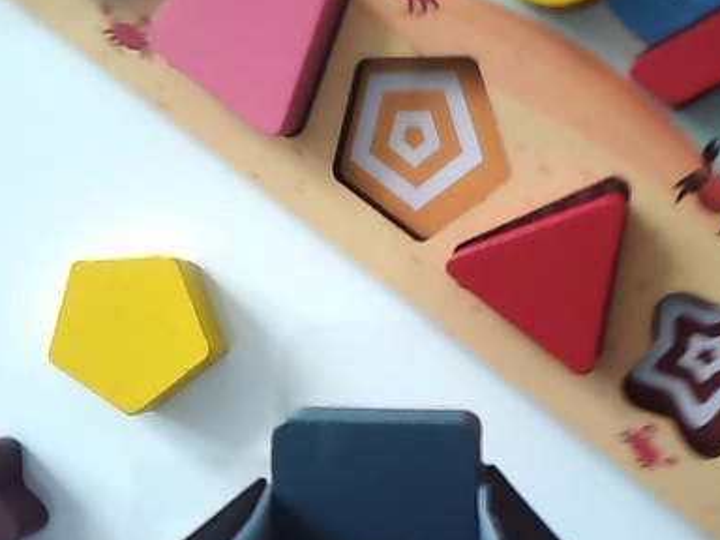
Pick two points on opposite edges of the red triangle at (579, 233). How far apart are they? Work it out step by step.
Real size ≈ 3.5 cm
Opposite edges: (512, 323), (621, 180)
Apparent size = √((621 - 512)² + (323 - 180)²) = 180 px
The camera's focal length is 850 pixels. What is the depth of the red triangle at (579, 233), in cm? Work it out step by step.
Distance = focal length × real size / apparent size = 850 × 3.5 / 180 = 16.5 cm
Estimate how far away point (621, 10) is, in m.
0.157
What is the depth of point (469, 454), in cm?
11.0
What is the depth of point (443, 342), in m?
0.187
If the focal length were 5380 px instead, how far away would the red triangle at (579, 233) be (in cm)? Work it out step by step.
Distance = focal length × real size / apparent size = 5380 × 3.5 / 180 = 104.6 cm
